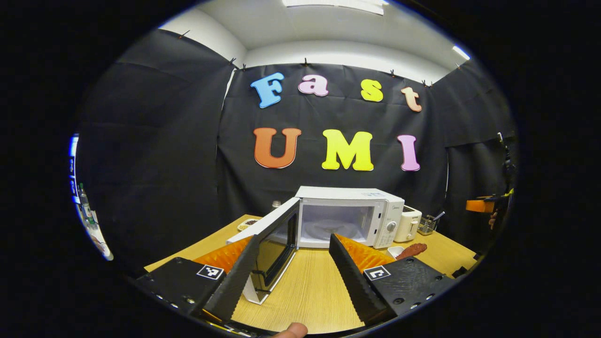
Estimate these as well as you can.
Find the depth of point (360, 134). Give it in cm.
92.0 centimetres

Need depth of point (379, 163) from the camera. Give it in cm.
89.7 centimetres

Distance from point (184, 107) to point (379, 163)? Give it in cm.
131.1 centimetres

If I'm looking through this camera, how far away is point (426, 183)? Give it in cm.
77.6 centimetres

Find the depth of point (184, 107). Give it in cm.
63.1 centimetres

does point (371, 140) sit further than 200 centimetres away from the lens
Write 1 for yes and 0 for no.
0

